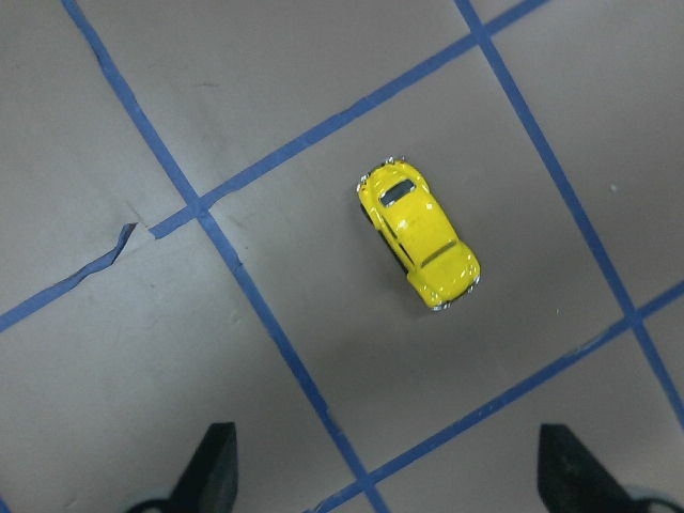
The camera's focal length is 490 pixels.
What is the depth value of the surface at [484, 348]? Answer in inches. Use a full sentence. From the viewpoint of this photo, the surface at [484, 348] is 14.7 inches away.
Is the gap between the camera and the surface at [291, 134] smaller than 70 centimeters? yes
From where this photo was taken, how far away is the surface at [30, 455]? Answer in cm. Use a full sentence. Seen from the camera, the surface at [30, 455] lies at a depth of 35.7 centimeters.
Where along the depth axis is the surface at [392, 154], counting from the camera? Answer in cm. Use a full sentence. In this image, the depth of the surface at [392, 154] is roughly 35.8 centimeters.
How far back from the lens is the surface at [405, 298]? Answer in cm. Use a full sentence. The surface at [405, 298] appears at a camera distance of 36.6 centimeters.
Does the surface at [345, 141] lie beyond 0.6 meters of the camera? no
